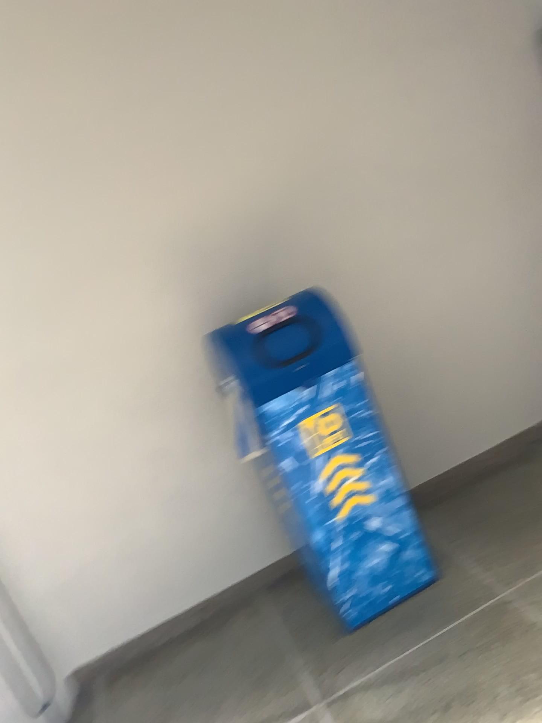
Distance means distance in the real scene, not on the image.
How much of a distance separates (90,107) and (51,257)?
53 centimetres

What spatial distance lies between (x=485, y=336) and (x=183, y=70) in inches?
63.3

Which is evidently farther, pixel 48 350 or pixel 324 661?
pixel 48 350

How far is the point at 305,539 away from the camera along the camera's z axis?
6.41ft

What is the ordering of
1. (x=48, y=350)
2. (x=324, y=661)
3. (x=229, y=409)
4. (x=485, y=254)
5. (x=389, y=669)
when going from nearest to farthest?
(x=389, y=669), (x=324, y=661), (x=48, y=350), (x=229, y=409), (x=485, y=254)

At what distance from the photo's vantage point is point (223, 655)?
7.05ft

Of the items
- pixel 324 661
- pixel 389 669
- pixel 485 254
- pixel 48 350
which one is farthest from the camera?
pixel 485 254

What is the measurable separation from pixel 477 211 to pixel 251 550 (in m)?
1.67

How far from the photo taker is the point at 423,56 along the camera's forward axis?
7.74 feet

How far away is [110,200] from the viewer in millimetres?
2113

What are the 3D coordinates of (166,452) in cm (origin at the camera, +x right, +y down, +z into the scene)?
(-40, 35, 228)

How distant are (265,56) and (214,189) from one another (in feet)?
1.68

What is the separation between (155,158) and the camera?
7.01 ft

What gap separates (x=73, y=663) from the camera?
2279mm

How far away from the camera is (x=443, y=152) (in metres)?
2.44

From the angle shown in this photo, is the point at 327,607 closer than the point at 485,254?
Yes

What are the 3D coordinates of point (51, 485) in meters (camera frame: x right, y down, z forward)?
(-0.80, 0.46, 2.18)

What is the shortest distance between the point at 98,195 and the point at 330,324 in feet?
3.06

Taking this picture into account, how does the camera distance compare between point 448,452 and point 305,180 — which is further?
point 448,452

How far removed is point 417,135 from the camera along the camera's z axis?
2.39 m

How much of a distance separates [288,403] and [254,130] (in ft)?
3.45

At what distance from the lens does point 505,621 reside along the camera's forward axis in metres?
1.80

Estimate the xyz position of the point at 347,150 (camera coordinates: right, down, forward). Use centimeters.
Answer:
(29, -81, 232)
